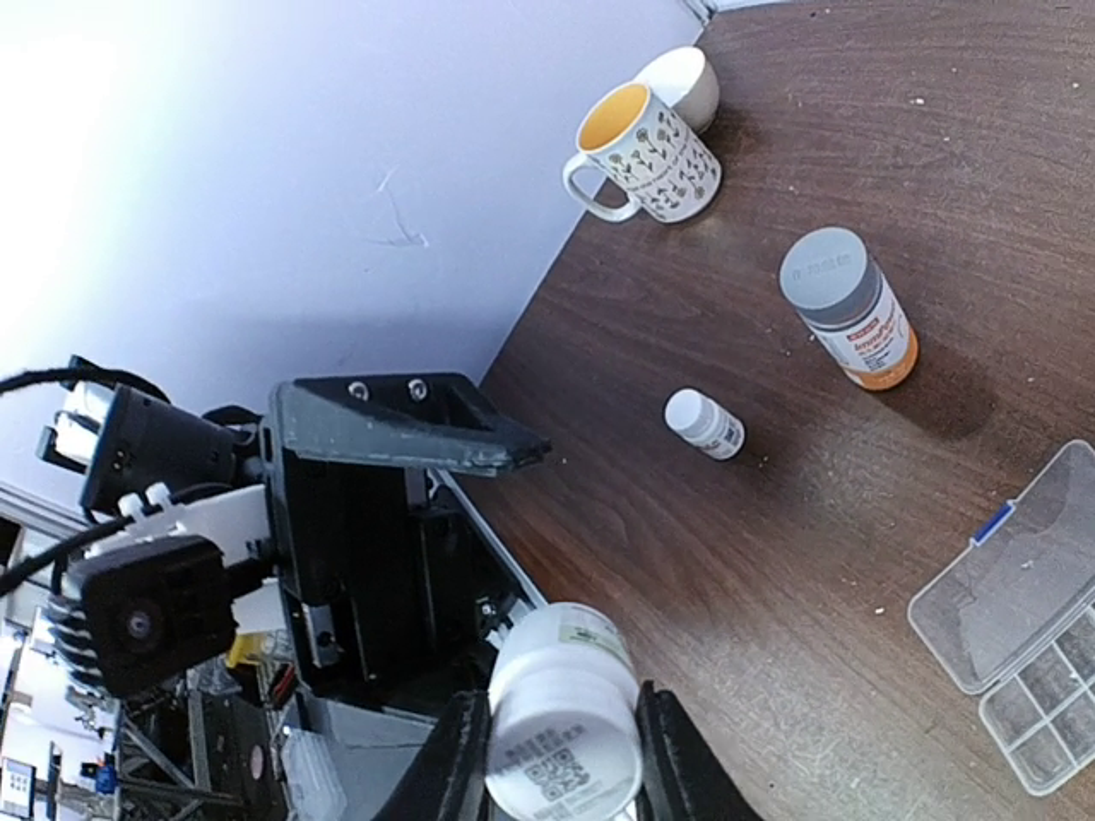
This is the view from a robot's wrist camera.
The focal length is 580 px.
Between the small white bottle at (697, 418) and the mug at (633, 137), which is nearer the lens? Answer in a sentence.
Between the mug at (633, 137) and the small white bottle at (697, 418), the one more in the foreground is the small white bottle.

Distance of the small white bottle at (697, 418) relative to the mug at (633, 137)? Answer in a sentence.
The small white bottle at (697, 418) lies at a distance from the mug at (633, 137) of about 249 mm.

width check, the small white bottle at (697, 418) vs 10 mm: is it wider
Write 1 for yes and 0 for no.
1

